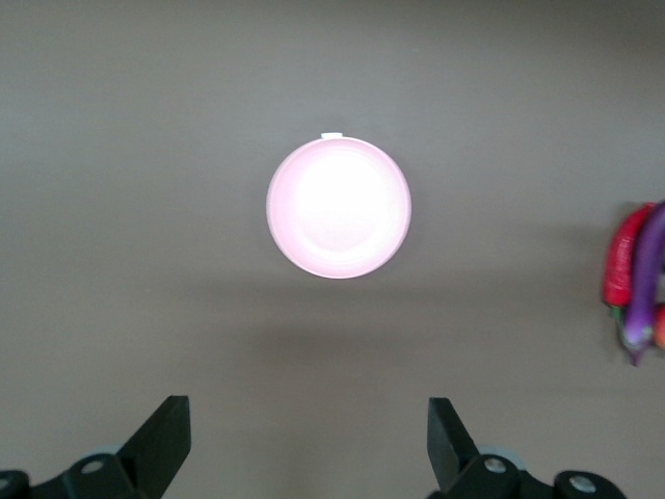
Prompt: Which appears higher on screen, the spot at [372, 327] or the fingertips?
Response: The spot at [372, 327].

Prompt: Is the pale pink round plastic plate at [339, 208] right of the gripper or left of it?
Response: Right.

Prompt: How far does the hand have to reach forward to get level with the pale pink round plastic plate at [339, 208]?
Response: 42.7 cm.

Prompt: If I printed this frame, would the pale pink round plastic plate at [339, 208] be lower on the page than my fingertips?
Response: No.

